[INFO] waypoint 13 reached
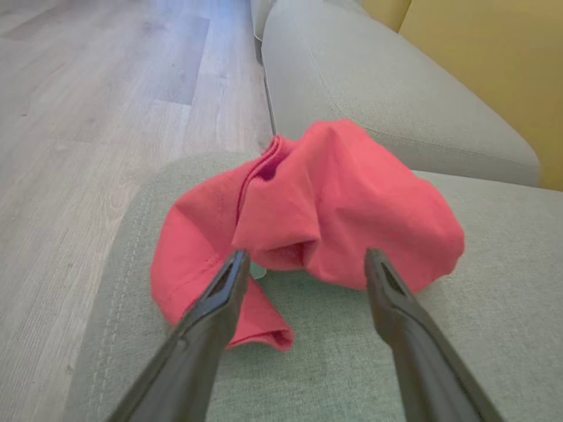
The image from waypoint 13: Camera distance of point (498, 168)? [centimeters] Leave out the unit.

59.7

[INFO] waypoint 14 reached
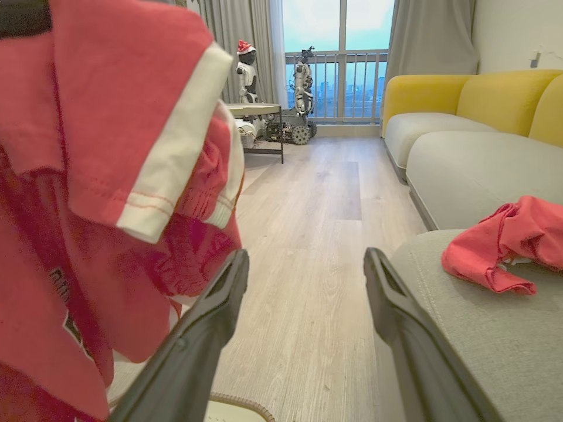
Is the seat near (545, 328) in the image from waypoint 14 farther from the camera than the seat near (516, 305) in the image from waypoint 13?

Yes

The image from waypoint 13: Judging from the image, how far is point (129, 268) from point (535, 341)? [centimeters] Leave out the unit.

32.9

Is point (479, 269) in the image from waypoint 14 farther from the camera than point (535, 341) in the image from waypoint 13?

Yes

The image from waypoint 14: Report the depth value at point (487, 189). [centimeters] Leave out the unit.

75.3

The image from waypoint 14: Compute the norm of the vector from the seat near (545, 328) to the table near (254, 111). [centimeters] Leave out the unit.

217.6

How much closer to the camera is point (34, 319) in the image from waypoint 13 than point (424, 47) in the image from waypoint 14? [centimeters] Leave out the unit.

251.4

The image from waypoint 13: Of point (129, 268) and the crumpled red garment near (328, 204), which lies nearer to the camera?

crumpled red garment near (328, 204)

